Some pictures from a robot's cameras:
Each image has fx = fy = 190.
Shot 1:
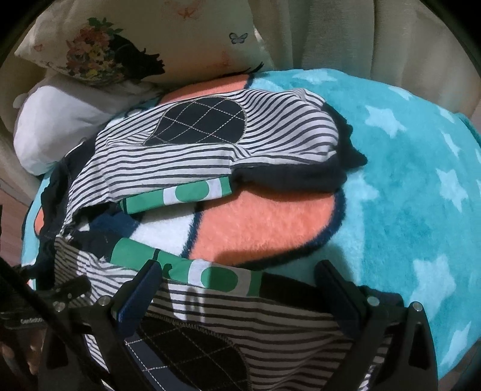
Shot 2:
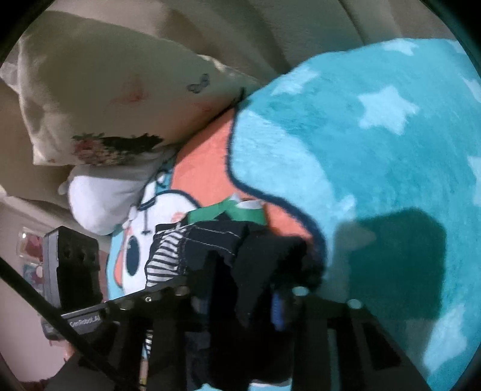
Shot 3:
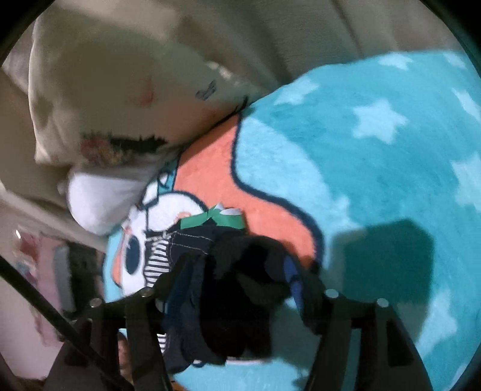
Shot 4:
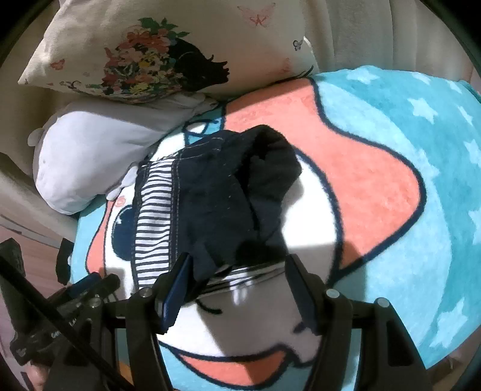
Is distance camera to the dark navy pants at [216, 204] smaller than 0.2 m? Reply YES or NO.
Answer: YES
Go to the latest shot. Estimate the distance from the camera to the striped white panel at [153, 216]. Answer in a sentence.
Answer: I'd estimate 0.157 m.
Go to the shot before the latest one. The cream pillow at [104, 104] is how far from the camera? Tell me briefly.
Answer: Somewhere near 0.148 m.
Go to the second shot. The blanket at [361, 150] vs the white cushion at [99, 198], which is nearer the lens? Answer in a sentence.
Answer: The blanket is closest.
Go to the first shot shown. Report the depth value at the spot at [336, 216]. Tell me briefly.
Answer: Looks like 0.121 m.
